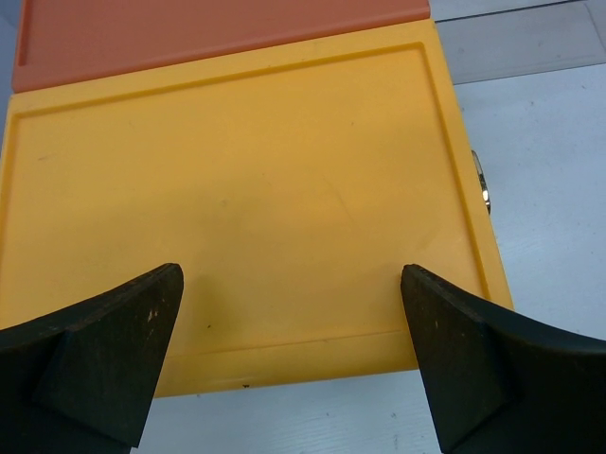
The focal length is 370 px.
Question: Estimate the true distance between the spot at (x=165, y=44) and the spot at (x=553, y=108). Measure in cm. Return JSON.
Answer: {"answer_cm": 40.8}

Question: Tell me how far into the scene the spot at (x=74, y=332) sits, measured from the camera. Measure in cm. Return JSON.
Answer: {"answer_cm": 8.2}

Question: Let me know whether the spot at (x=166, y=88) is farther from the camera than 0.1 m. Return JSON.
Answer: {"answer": true}

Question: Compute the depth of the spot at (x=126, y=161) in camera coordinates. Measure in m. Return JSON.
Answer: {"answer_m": 0.186}

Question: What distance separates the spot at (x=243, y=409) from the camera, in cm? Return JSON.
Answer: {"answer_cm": 36.2}

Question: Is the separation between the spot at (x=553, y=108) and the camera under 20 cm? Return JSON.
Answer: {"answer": false}

